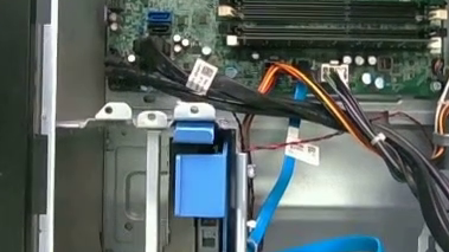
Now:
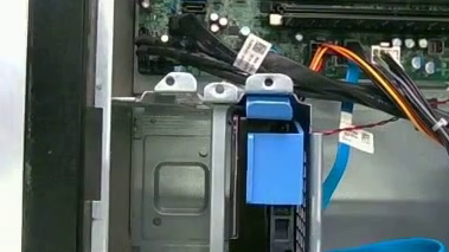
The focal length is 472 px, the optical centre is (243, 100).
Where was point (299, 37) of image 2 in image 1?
[255, 56]
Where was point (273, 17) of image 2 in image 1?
[230, 38]
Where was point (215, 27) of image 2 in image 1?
[177, 48]
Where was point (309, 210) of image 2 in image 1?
[234, 220]
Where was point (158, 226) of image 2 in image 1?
[129, 230]
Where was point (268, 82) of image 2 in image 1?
[193, 110]
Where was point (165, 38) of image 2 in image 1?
[132, 58]
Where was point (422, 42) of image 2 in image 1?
[371, 59]
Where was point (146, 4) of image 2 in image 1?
[114, 26]
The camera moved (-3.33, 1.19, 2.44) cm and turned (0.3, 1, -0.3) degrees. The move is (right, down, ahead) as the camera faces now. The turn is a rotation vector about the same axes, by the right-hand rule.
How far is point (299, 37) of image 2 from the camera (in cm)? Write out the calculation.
In image 1: (255, 56)
Lens distortion: small
With the camera's turn undone = (255, 56) rotated by (-0.3, -1, 0.3) degrees = (247, 59)
Disparity in x = 247 − 299 = -52 px
Pixels from centre = 247 − 243 = 4 px
Depth = (focal length × move right − pixels from centre × move ahead) / disparity = (472 × (-3.33) − 4 × 2.44) / (-52) = (-1571.76 − 9.76) / (-52) = -1581.52 / (-52) = 30.4 cm
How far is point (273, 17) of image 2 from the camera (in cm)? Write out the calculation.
In image 1: (230, 38)
Lens distortion: small
With the camera's turn undone = (230, 38) rotated by (-0.3, -1, 0.3) degrees = (222, 40)
Disparity in x = 222 − 273 = -51 px
Pixels from centre = 222 − 243 = -21 px
Depth = (focal length × move right − pixels from centre × move ahead) / disparity = (472 × (-3.33) − (-21) × 2.44) / (-51) = (-1571.76 − (-51.24)) / (-51) = -1520.52 / (-51) = 29.8 cm
